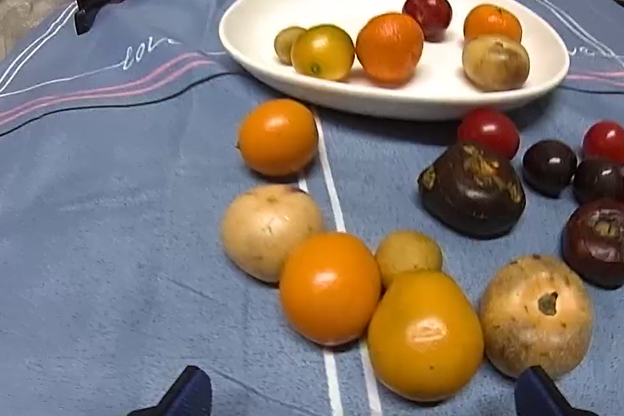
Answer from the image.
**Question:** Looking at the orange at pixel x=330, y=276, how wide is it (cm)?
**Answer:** The orange at pixel x=330, y=276: about 3.3 centimetres.

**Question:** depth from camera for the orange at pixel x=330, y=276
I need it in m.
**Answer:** That's 0.127 metres.

